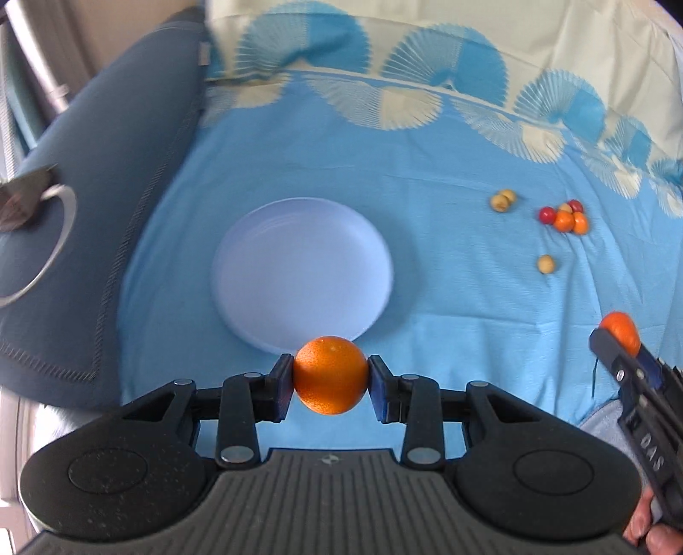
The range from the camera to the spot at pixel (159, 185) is 38.4 cm.
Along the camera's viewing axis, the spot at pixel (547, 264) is 36.3 cm out.
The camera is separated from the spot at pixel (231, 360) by 31.3 cm.
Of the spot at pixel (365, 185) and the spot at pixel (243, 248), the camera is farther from the spot at pixel (365, 185).
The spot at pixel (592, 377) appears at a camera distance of 30.7 cm.
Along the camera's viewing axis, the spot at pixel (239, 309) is 32.5 cm out.
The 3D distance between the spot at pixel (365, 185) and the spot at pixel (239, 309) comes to 23.8 cm.
